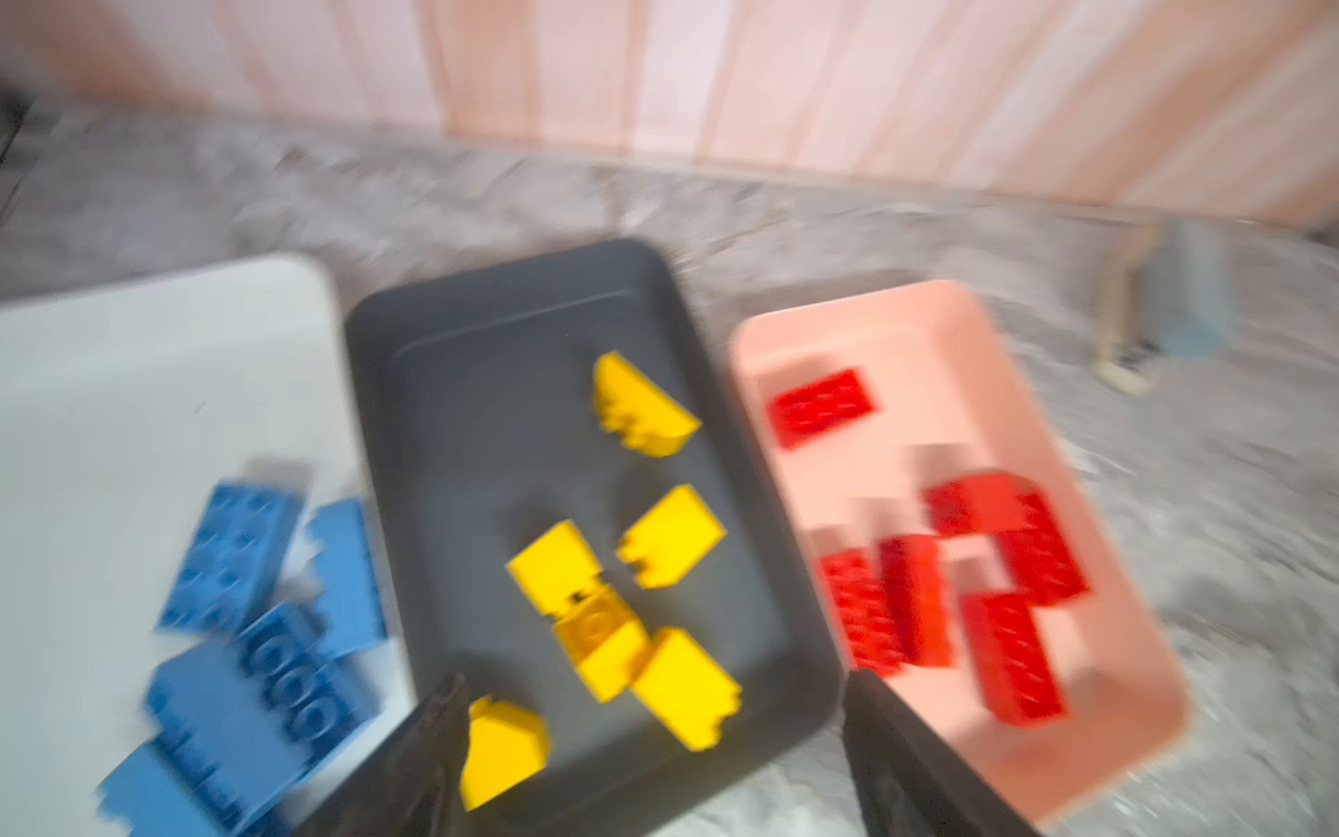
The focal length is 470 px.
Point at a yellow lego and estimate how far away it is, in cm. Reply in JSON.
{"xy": [639, 413], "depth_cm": 25.7}
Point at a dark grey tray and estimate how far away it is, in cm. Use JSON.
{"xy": [495, 457], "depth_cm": 27.0}
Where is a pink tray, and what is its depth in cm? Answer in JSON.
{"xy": [959, 416], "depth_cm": 33.2}
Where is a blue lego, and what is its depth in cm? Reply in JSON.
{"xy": [244, 533], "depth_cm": 22.0}
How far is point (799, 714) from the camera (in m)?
0.229
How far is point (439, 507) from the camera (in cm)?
25.7
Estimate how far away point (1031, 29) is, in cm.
33.2
